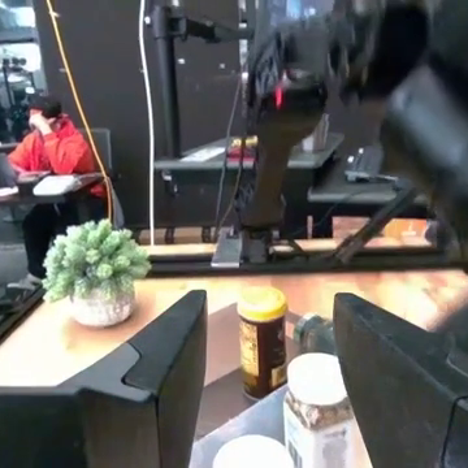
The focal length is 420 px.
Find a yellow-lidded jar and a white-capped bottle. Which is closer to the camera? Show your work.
Yellow-lidded jar: pixel (260, 341), depth ≈ 40.9 cm
White-capped bottle: pixel (315, 406), depth ≈ 29.5 cm
Comparison: 29.5 < 40.9
Answer: white-capped bottle
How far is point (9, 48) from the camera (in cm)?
312.0
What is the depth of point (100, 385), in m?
0.06
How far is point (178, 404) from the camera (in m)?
0.07
